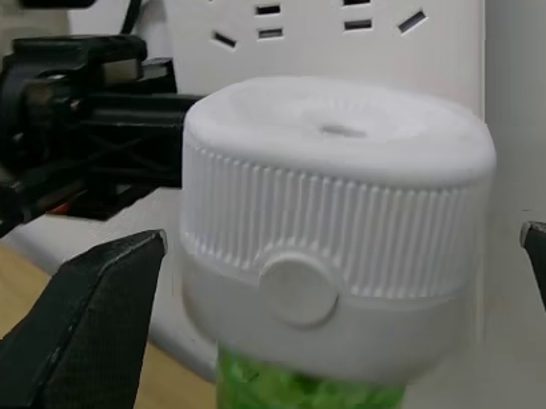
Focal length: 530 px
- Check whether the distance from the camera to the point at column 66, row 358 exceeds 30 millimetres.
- yes
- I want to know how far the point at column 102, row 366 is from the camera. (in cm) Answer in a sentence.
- Measured from the camera, the point at column 102, row 366 is 7.6 centimetres away.
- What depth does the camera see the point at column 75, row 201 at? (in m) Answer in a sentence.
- Seen from the camera, the point at column 75, row 201 lies at a depth of 0.167 metres.
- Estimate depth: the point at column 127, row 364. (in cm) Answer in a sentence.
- In this image, the depth of the point at column 127, row 364 is roughly 8.6 centimetres.
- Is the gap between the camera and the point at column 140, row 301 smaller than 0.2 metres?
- yes
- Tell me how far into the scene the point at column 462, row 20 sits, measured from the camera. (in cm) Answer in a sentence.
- The distance from the camera to the point at column 462, row 20 is 14.1 centimetres.
